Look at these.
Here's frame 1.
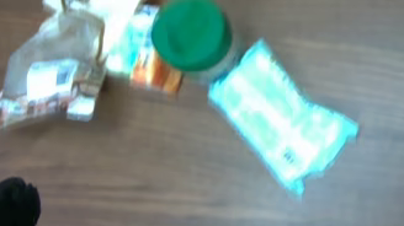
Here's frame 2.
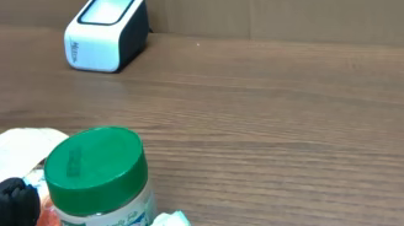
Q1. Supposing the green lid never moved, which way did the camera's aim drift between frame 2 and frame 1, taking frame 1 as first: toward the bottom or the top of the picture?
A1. The top

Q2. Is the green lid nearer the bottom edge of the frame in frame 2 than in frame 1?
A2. Yes

